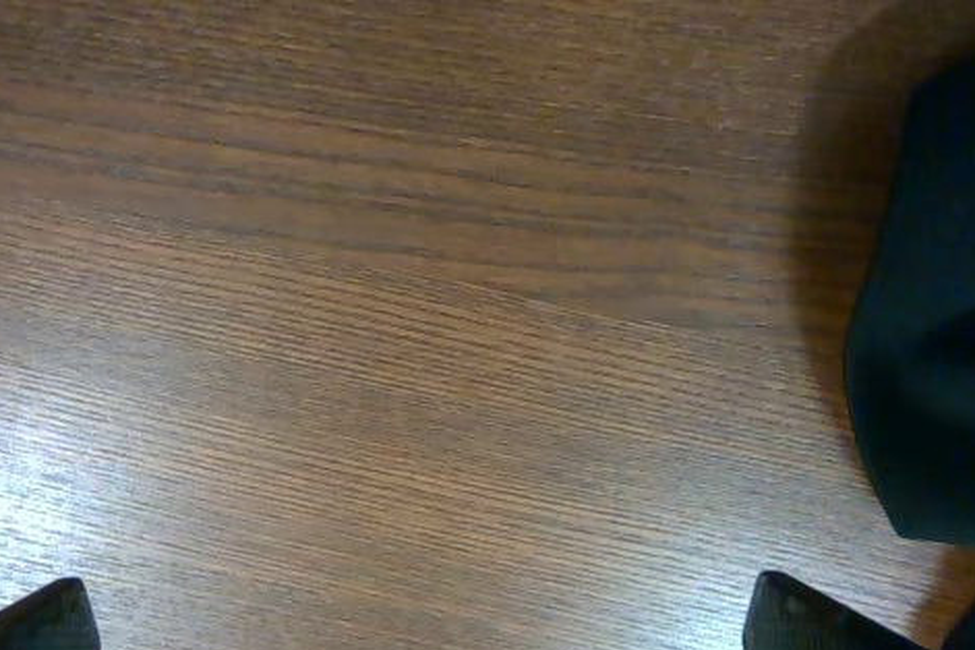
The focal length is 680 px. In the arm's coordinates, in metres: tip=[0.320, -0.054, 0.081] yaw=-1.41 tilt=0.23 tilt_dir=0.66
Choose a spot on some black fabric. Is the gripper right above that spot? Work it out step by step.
Black fabric: pixel (969, 323)
Spot straight below the gripper: (459, 412)
Error right in the image ≈ 0.119 m
Error up in the image ≈ 0.029 m
Image right, in the arm's axes = (cos(yaw), sin(yaw)) = (cos(-1.41), sin(-1.41)) = (0.160, -0.987)
Image up, in the arm's axes = (-sin(yaw), cos(yaw)) = (0.987, 0.160)
Move = error right × image right + error up × image up = 0.119 × (0.160, -0.987) + 0.029 × (0.987, 0.160) = (0.048, -0.113) m
Target = tip + move = (0.320, -0.054) + (0.048, -0.113) = (0.368, -0.167) m
Length of the move = √(0.048² + (-0.113)²) = 0.123 m
Lined up (within 0.02 m)? 0.123 ≥ 0.02, so no
